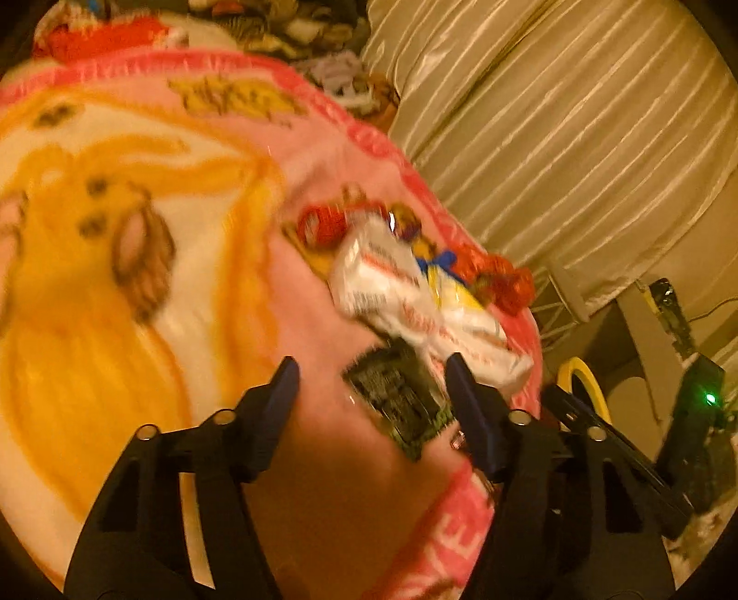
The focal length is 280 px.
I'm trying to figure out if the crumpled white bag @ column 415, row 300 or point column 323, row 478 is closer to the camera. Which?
Point column 323, row 478 is closer to the camera.

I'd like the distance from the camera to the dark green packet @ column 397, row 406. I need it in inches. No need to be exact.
The camera is 6in from the dark green packet @ column 397, row 406.

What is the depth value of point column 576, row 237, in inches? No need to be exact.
45in.

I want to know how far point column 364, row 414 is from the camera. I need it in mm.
About 158mm.

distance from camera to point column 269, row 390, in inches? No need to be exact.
4in.

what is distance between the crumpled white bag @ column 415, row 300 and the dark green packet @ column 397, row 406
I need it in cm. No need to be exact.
roughly 7cm

